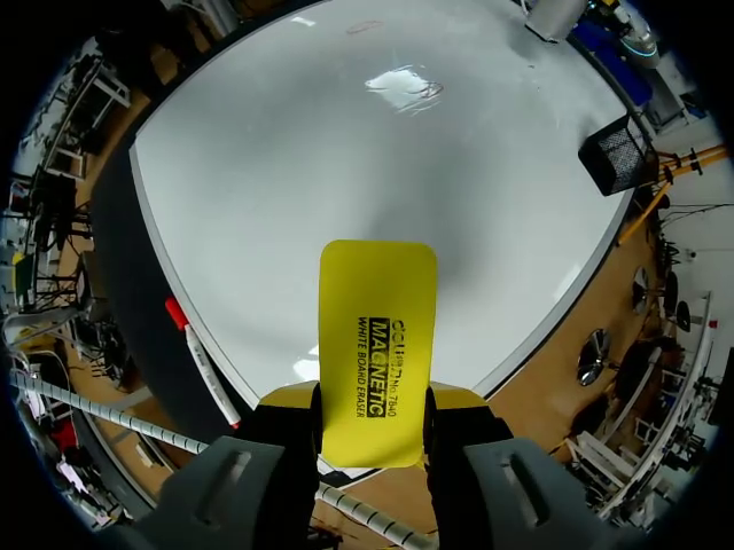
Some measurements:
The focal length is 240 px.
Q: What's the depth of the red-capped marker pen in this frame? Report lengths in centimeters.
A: 19.4 cm
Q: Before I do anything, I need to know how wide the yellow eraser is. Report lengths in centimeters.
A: 4.3 cm
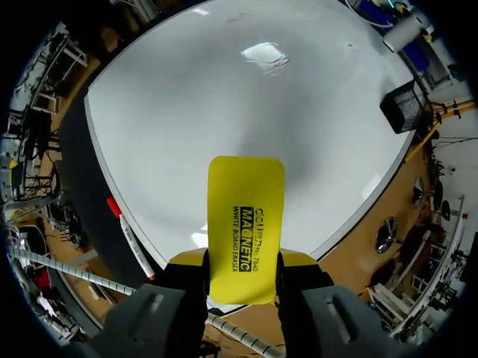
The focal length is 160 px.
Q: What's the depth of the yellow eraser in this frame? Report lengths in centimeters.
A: 9.1 cm
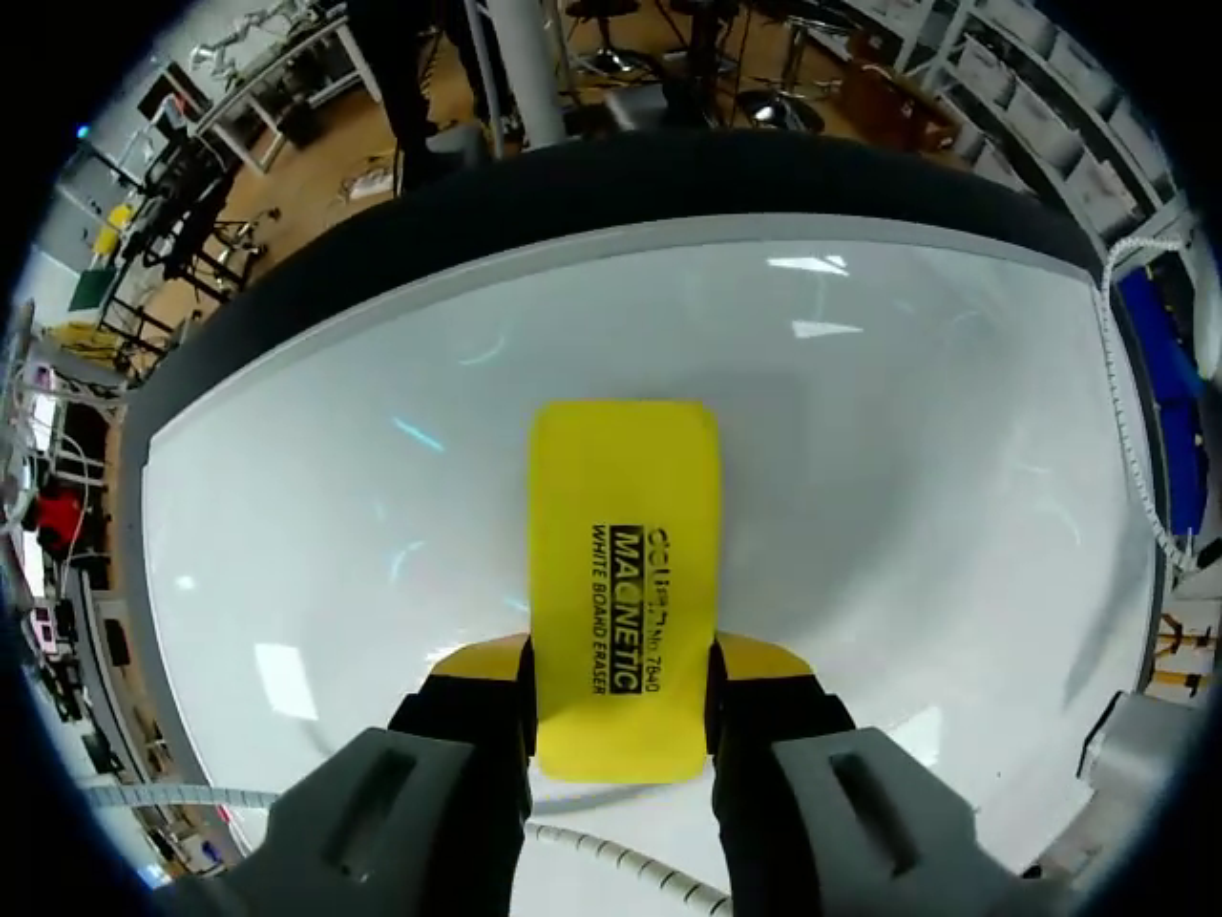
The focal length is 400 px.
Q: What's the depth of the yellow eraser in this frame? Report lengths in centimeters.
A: 9.1 cm
